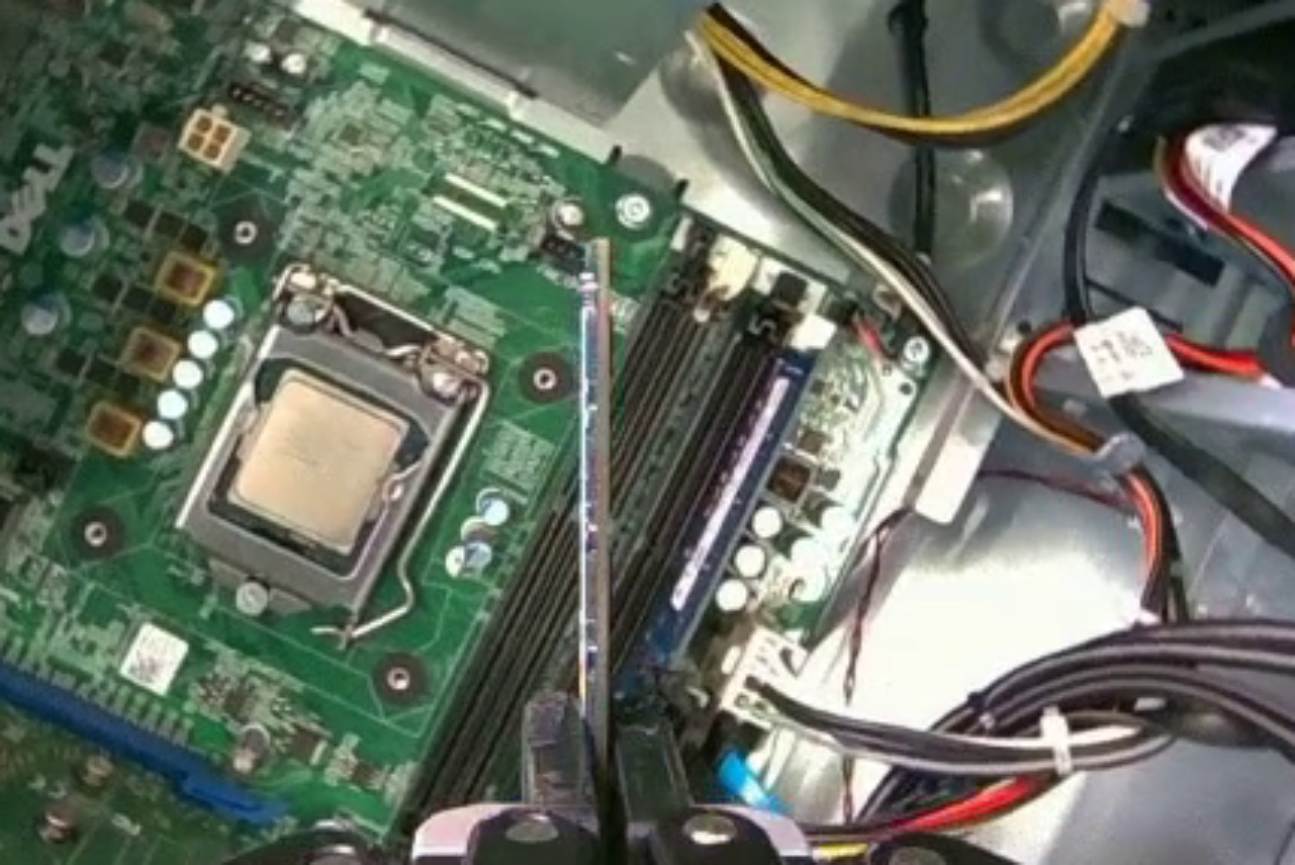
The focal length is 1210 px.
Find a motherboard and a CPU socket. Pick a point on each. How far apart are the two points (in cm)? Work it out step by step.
Motherboard: pixel (159, 550), depth: about 26.9 cm
CPU socket: pixel (329, 465), depth: about 26.4 cm
Gap across the image: about 4.4 cm
Depth gap = 26.9 - 26.4 = 0.5 cm
Straight-line distance = sqrt(gap across the image^2 + depth gap^2) = sqrt(4.4^2 + 0.5^2) = 4.4 cm
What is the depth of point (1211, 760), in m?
0.30
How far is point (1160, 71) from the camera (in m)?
0.28
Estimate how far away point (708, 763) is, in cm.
26.0
